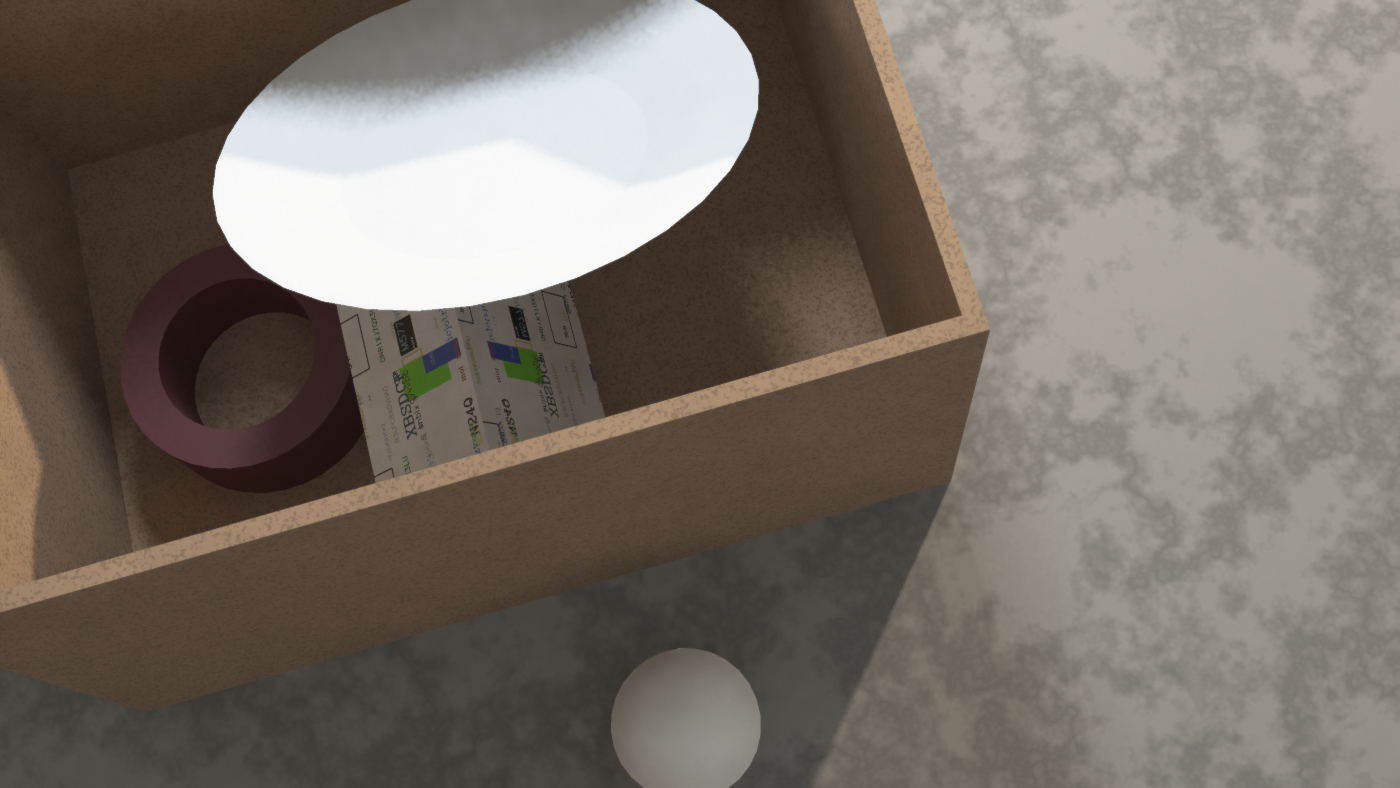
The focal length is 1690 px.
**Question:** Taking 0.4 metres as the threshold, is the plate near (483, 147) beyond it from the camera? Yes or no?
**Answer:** Yes.

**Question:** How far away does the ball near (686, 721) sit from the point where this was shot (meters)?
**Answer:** 0.721 metres.

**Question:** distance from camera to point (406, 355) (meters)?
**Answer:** 0.744 metres.

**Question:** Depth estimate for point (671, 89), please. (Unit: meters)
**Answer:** 0.727 metres.

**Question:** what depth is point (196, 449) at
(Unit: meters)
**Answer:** 0.791 metres.

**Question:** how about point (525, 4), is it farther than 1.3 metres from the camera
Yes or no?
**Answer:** No.

